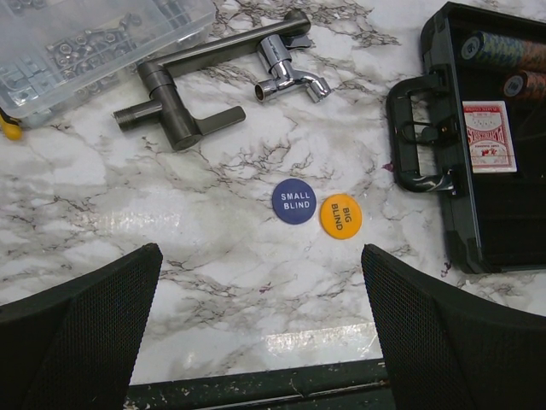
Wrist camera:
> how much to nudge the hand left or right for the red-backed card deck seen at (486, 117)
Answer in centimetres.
27.0 cm to the right
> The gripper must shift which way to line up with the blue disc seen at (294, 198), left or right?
right
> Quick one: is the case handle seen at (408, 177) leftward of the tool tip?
no
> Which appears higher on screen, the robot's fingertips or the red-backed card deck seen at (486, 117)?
the red-backed card deck seen at (486, 117)
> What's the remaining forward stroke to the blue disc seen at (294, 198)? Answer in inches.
approximately 5.9 in
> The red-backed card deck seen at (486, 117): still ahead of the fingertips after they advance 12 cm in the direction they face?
yes
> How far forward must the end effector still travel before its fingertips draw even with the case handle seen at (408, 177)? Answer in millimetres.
approximately 185 mm
